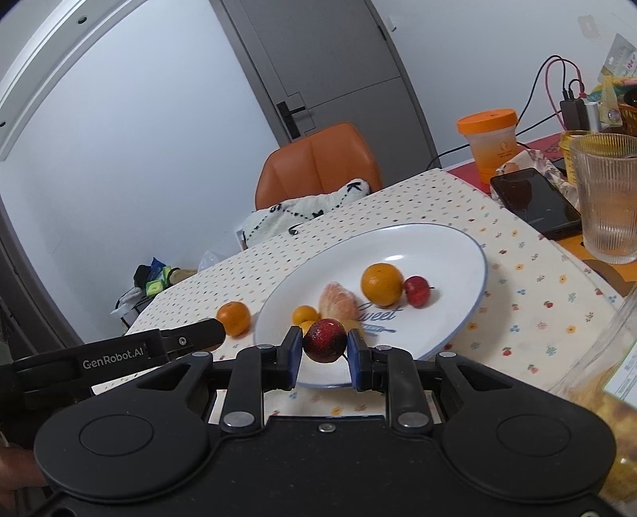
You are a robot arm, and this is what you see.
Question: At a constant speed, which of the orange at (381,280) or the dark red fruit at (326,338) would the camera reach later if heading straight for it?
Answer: The orange.

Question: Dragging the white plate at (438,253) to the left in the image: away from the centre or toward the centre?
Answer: Toward the centre.

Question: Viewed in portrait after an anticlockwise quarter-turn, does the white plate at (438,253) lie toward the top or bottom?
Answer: Top.

